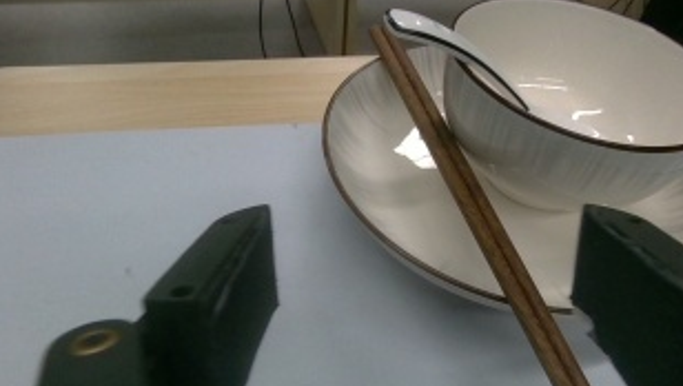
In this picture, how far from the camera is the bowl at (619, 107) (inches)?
It's roughly 8.6 in from the lens.
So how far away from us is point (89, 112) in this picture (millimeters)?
304 mm from the camera.
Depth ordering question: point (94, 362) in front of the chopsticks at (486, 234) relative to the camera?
Yep
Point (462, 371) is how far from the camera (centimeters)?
Looks like 17.4 cm.
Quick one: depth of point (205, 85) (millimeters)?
I'd estimate 326 mm.
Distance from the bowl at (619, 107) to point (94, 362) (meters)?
Somewhere around 0.233 m.
